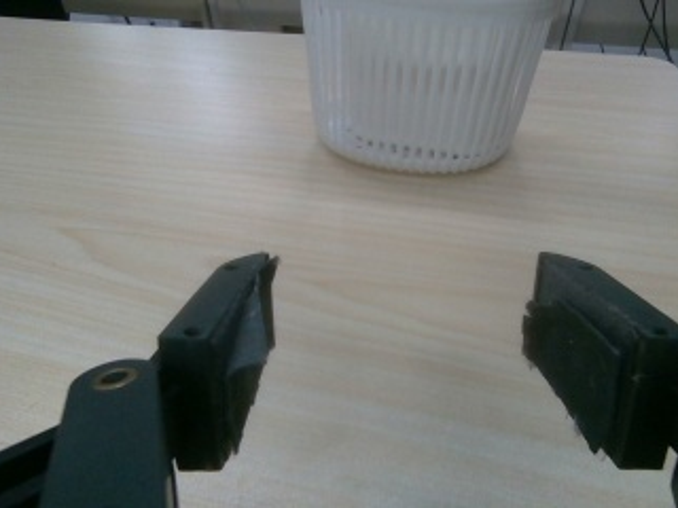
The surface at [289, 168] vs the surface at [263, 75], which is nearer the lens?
surface at [289, 168]
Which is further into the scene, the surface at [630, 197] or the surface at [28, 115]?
surface at [28, 115]
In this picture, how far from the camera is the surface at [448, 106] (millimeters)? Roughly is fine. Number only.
232
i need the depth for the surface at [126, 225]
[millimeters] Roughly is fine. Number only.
244
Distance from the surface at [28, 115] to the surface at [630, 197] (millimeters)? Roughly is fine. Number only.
410
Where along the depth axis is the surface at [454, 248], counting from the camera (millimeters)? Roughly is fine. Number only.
220
